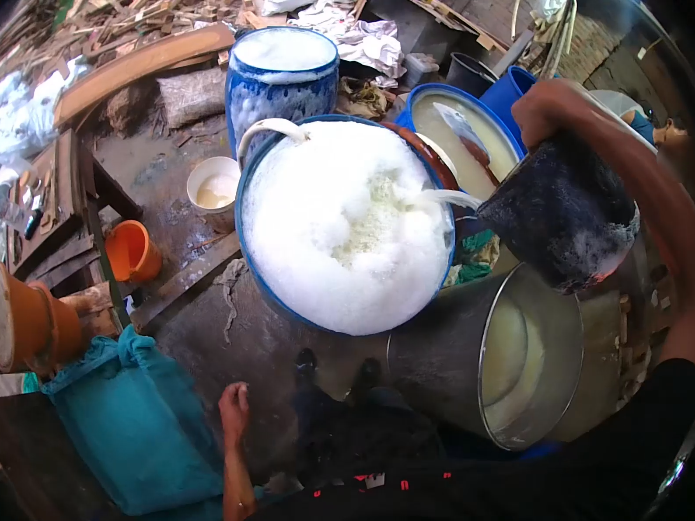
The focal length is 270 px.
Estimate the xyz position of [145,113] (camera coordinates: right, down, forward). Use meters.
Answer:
(-1.593, -1.187, 1.428)

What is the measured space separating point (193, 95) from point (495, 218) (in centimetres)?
202.4

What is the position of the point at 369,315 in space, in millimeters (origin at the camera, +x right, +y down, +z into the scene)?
(45, 112, 538)

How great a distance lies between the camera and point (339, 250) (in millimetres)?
566

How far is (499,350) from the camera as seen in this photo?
3.296 feet

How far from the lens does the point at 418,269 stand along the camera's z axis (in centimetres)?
61.0

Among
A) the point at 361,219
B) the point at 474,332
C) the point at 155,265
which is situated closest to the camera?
the point at 361,219

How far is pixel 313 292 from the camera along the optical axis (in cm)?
51.0

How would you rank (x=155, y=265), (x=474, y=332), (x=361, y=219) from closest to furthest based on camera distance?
1. (x=361, y=219)
2. (x=474, y=332)
3. (x=155, y=265)

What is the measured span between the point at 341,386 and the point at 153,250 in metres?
1.25

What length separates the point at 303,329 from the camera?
4.600ft

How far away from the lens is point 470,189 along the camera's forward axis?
2.504 ft

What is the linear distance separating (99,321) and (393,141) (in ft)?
3.47

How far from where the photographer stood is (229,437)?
0.44m

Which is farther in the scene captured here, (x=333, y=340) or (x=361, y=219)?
(x=333, y=340)

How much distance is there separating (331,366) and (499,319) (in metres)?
0.90

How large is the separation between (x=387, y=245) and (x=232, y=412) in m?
0.53

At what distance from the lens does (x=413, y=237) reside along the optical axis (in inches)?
24.57

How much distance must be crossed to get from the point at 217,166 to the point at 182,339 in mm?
936

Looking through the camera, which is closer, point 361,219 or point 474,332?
point 361,219

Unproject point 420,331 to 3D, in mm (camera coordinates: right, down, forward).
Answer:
(330, 317, 1145)

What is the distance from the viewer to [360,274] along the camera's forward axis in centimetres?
55.6
